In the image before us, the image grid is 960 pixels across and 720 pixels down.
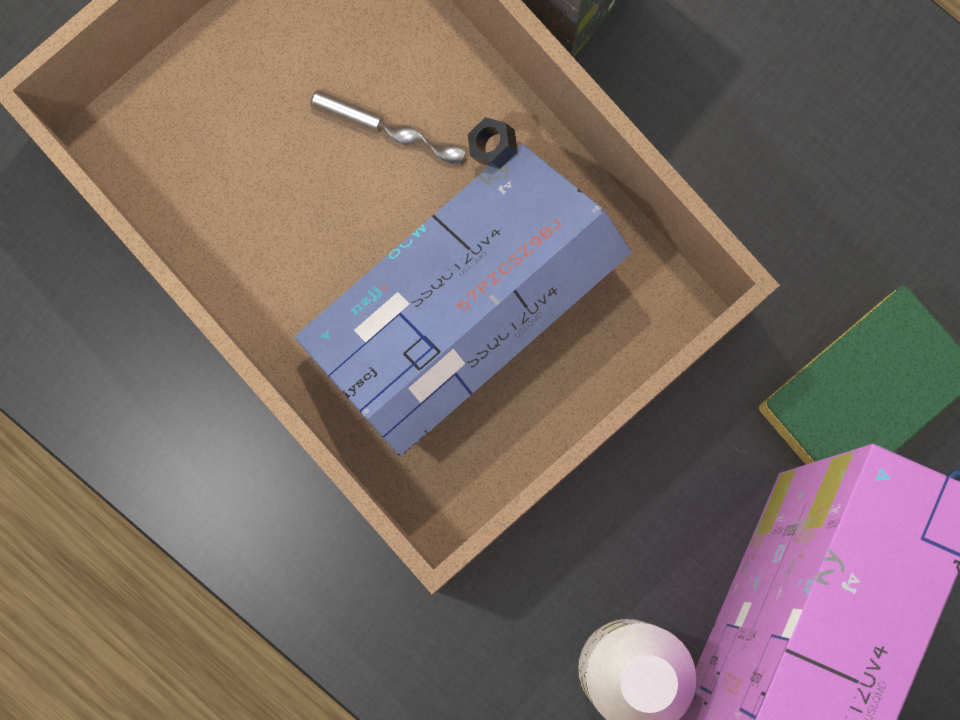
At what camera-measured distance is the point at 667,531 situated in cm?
125.8

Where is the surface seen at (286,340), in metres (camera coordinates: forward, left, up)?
(1.267, 0.119, 0.012)

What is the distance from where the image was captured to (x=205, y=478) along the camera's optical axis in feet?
4.139

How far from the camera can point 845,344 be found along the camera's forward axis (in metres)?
1.229

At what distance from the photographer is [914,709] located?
124.7 cm

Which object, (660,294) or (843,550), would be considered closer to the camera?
(843,550)

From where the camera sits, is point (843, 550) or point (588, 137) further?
point (588, 137)

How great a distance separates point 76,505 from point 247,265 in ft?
2.873

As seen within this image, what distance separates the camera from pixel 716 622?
4.087 feet

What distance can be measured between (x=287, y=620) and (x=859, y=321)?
0.392 m

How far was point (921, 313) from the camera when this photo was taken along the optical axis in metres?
1.230

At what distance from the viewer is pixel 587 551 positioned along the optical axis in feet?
4.123

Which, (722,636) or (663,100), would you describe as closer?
(722,636)

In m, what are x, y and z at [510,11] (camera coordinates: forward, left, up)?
(1.168, -0.017, 0.198)

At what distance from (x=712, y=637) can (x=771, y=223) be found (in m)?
0.259

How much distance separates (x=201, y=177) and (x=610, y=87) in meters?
0.261

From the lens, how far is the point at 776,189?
1279mm
